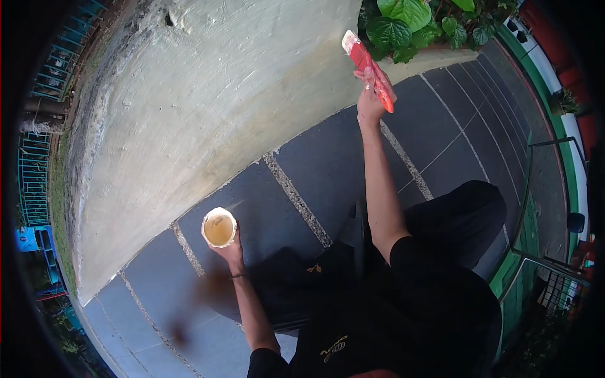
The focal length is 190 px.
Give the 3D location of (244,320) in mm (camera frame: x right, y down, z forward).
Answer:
(-163, 331, 387)

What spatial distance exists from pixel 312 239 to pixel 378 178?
13.01 inches

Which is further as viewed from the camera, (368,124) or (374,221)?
(374,221)

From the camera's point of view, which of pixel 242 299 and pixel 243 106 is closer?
pixel 243 106

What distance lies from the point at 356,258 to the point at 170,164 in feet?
1.755

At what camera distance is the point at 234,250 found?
1.402 feet

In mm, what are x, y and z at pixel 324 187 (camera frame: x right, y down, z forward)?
(53, -7, 642)

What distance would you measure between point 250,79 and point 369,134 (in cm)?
25.1

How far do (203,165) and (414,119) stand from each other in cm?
79.6

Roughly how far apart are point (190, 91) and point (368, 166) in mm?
361

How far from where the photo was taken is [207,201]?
59.5cm

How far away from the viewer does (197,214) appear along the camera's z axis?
58.7 cm

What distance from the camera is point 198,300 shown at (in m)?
0.522

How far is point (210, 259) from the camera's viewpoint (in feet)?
1.884

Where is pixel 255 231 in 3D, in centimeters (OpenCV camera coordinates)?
(-17.2, 13.7, 59.5)

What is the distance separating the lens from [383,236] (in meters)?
0.378

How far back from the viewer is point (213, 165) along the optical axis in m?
0.473

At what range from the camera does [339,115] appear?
67.7 cm

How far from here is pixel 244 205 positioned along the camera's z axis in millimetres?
604

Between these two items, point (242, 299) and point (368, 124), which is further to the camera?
point (242, 299)

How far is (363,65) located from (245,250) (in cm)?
60.8
